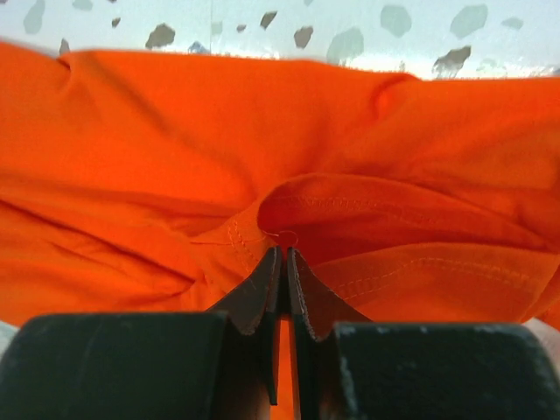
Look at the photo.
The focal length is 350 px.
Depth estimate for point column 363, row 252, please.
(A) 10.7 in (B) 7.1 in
B

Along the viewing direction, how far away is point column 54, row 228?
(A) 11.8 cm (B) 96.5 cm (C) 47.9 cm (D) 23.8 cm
D

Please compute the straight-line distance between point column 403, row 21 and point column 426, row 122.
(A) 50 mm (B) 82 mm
A

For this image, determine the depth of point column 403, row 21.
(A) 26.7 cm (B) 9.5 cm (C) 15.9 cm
C

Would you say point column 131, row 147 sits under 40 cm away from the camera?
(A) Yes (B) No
A

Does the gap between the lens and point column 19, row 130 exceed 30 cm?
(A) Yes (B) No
B

